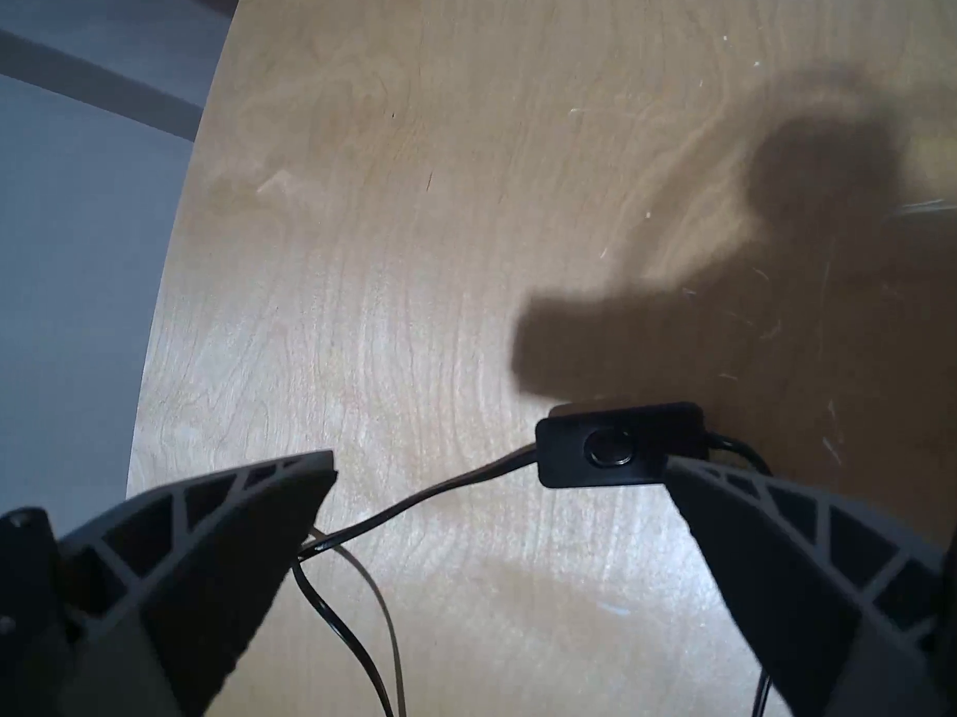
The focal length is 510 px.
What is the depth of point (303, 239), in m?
0.29
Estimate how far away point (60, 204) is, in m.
1.04
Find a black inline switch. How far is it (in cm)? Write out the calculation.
Position in the image: (618, 446)
Opposite edges: (537, 457), (706, 438)
Size in the image = sqrt((706 - 537)^2 + (457 - 438)^2) = 170 px
Real size ≈ 5.9 cm
Distance = focal length * real size / size in the image = 510 * 5.9 / 170 = 17.7 cm
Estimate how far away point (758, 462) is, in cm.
15.5
